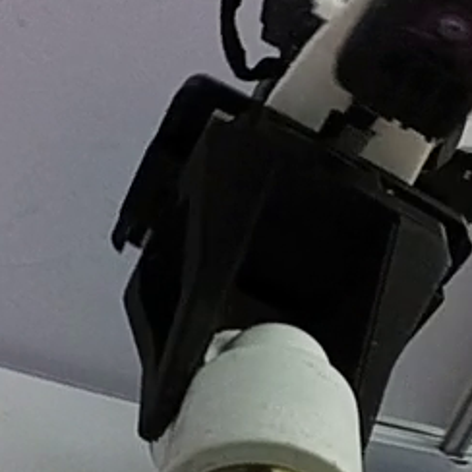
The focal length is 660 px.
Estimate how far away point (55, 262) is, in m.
0.710
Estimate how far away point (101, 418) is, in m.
0.711
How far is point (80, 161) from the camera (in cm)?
66.4
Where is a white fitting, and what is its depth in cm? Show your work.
Pixel: (271, 405)
Edges: (173, 425), (360, 441)
Span in pixels = √((360 - 173)² + (441 - 425)²) = 188 px
Actual span ≈ 3.3 cm
Distance from the camera = focal length × actual span / span in pixels = 660 × 3.3 / 188 = 11.6 cm
